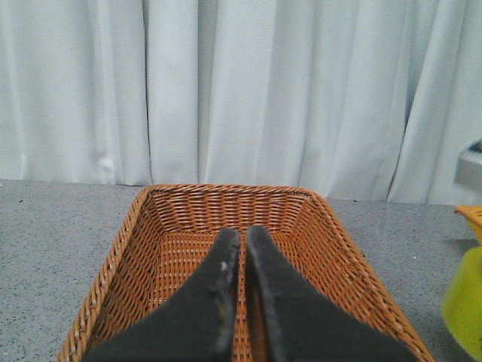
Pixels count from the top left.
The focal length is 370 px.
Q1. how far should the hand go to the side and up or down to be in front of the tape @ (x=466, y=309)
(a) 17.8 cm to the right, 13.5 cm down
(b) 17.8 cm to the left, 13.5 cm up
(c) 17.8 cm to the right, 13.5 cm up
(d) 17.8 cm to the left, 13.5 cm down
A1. a

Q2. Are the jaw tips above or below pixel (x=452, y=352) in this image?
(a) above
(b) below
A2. a

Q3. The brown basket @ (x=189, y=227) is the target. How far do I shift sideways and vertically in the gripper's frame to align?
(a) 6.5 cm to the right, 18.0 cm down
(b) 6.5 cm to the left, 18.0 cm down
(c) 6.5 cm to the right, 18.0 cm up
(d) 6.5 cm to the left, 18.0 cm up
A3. b

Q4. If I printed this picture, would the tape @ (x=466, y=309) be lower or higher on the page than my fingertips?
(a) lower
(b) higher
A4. a

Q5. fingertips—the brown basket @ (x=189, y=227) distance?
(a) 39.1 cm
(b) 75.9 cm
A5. a

